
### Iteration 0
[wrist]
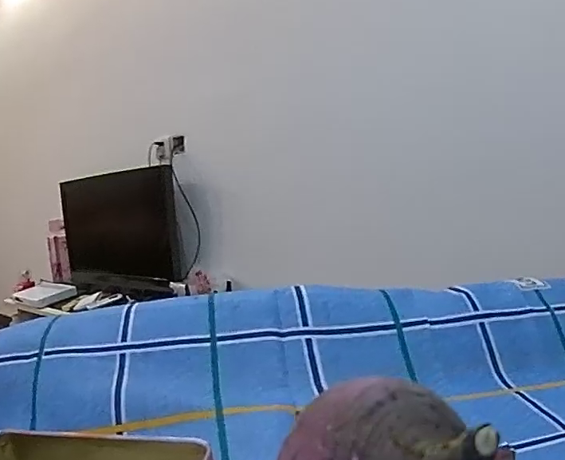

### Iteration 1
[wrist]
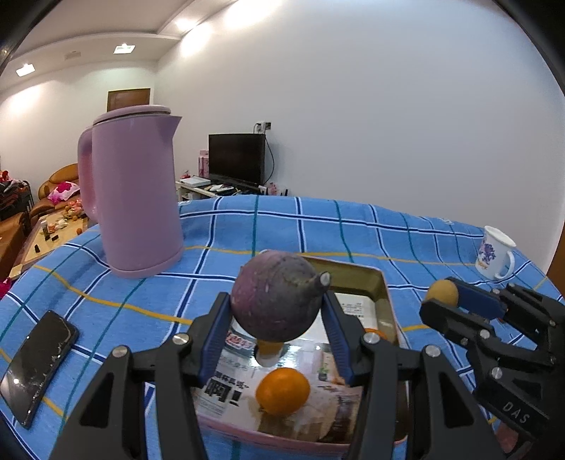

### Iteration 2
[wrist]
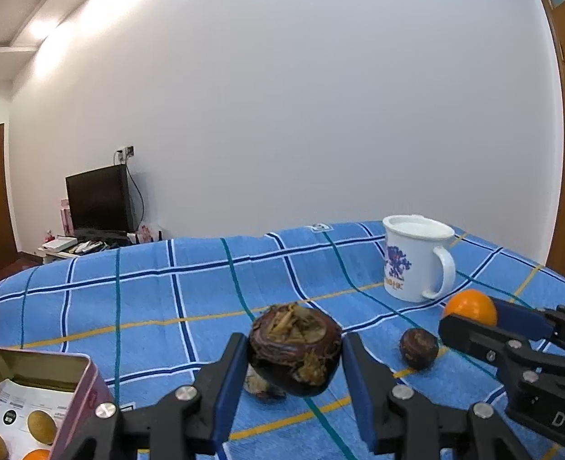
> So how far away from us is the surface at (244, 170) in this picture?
4.5 feet
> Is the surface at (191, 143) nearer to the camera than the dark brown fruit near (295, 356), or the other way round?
the dark brown fruit near (295, 356)
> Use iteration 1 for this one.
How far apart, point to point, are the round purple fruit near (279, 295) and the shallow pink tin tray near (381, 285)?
0.6 feet
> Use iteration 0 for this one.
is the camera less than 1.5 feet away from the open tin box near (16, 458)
yes
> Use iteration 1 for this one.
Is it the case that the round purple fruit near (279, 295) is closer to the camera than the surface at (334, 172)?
yes
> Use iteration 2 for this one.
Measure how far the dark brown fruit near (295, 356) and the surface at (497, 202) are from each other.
4.5 feet
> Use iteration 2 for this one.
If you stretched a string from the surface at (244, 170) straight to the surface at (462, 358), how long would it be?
4.3 feet
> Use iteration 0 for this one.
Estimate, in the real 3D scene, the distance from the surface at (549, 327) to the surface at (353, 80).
4.0 feet
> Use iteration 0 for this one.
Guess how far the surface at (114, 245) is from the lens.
6.5 feet
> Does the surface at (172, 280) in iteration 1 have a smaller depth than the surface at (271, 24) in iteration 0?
yes
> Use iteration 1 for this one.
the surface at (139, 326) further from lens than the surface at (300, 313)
yes
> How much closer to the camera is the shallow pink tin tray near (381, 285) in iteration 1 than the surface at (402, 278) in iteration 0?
4.0 feet
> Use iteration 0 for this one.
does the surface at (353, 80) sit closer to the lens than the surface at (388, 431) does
no
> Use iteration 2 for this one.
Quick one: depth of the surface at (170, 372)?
0.7 feet
